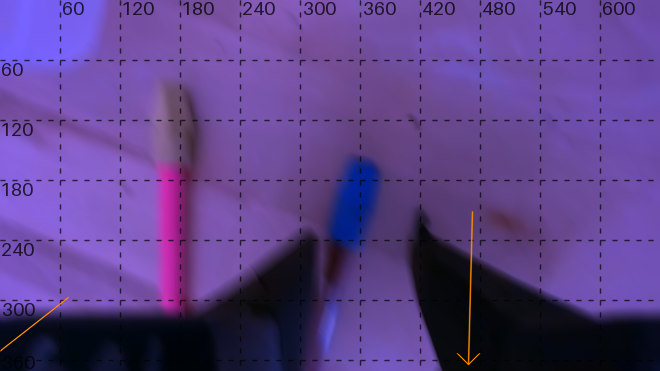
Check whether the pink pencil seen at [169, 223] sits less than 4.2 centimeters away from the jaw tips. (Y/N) N.
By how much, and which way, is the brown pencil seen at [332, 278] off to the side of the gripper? 1.0 centimeters left.
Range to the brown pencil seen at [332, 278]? 10.6 centimeters.
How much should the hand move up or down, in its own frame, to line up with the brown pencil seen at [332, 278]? 0.9 centimeters down.
